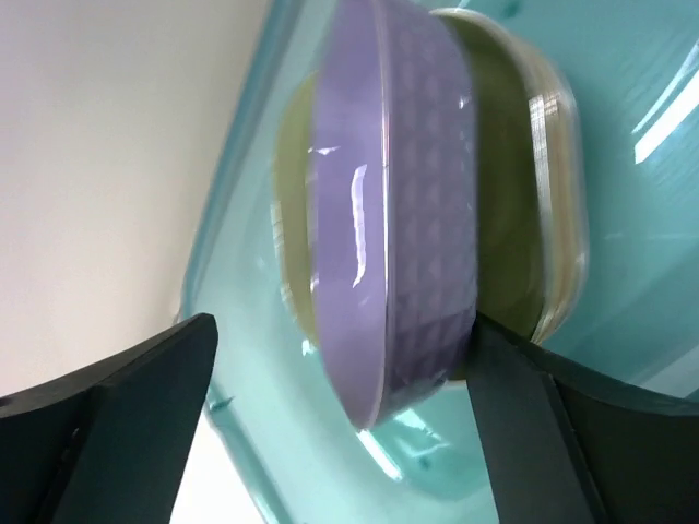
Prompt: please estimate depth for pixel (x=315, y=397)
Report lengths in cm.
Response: 36.1 cm

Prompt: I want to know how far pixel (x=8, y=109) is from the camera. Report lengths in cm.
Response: 27.9 cm

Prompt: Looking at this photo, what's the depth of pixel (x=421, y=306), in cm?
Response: 10.8 cm

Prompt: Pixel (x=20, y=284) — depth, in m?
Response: 0.380 m

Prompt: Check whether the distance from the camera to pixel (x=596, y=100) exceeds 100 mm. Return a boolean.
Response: true

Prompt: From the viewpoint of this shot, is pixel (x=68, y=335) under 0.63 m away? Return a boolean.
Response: true

